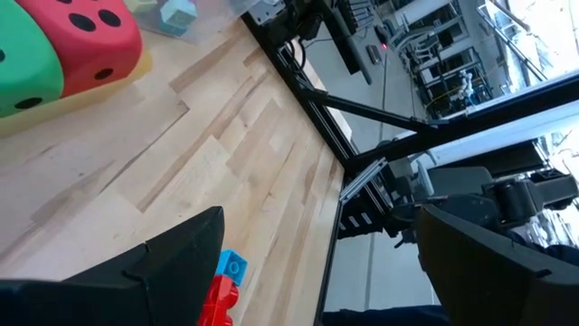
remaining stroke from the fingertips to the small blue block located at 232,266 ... 193 mm
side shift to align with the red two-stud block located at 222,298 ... 85 mm left
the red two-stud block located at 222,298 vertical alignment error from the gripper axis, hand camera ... 185 mm down
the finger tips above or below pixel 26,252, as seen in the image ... above
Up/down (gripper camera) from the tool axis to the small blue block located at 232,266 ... down
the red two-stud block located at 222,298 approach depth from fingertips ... 149 mm
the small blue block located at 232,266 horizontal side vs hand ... left
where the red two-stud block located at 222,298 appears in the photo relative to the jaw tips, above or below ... below
